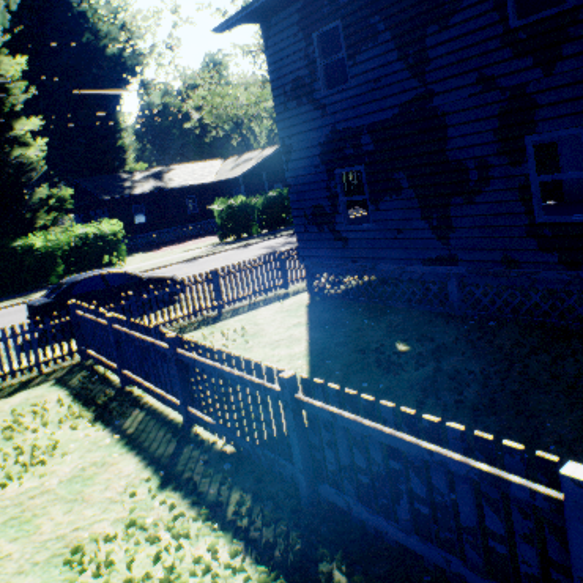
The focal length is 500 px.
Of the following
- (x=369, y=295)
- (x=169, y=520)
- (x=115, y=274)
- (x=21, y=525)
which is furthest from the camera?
(x=115, y=274)

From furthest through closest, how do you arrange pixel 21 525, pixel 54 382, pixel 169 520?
pixel 54 382 > pixel 21 525 > pixel 169 520

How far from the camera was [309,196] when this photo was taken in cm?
1391

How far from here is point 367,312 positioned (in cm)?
1258

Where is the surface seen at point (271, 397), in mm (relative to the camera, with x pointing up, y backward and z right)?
(-1184, -6052, -241)

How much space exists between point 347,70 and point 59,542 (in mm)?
10592

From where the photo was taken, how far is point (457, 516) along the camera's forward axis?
539 cm

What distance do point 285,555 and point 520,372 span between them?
471 cm

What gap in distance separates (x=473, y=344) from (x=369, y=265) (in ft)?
12.9

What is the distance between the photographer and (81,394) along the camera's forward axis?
10361 mm

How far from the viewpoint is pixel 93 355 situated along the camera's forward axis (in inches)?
466

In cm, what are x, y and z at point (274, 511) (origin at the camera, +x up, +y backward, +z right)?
(-227, -571, -19)

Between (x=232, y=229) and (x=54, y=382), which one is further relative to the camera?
(x=232, y=229)

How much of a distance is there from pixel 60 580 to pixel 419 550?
354 cm

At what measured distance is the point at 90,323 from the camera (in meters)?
11.6

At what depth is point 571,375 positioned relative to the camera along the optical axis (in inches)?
307

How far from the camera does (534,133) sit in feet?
28.9

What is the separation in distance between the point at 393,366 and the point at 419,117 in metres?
5.25

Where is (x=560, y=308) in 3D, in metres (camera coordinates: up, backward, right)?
(-0.23, -9.57, 4.91)

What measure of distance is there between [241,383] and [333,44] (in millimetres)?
9480

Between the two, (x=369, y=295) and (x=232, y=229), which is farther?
(x=232, y=229)

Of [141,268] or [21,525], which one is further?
[141,268]

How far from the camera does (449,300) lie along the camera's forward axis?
1140 centimetres
